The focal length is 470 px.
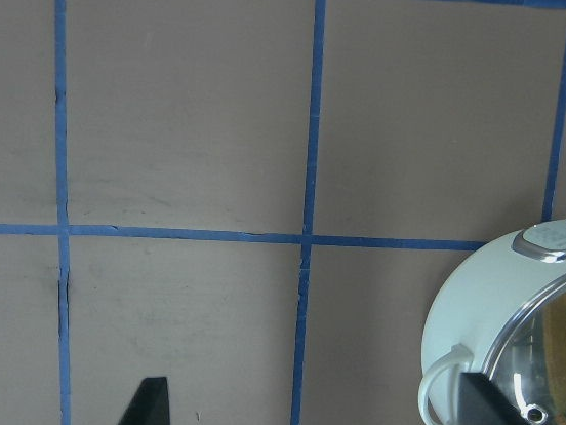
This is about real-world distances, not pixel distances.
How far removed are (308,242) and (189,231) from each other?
0.388 ft

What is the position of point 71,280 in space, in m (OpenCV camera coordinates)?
(-0.211, 0.068, 0.468)

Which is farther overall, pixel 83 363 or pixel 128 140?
pixel 83 363

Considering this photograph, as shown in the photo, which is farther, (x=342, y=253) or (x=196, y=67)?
(x=342, y=253)

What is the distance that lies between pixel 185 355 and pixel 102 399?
100 mm

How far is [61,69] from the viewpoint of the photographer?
0.44 metres

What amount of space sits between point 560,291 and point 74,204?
426 millimetres

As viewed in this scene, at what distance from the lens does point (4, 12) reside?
42.8 centimetres

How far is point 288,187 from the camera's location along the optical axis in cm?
46.4

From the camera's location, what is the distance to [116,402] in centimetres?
48.9

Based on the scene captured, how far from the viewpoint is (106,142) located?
0.45m

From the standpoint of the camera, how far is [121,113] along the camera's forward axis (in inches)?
17.57

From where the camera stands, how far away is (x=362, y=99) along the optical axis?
45.5 cm

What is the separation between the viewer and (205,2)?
0.43 meters

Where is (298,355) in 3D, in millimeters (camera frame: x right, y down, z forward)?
(16, 148, 491)

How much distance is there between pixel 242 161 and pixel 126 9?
0.571 feet

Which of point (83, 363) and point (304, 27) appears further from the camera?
point (83, 363)

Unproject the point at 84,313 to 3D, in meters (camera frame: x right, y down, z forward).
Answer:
(-0.200, 0.102, 0.474)

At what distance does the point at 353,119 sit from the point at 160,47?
193mm

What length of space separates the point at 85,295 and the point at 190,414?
16.5 centimetres

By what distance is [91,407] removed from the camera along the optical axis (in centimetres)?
48.9
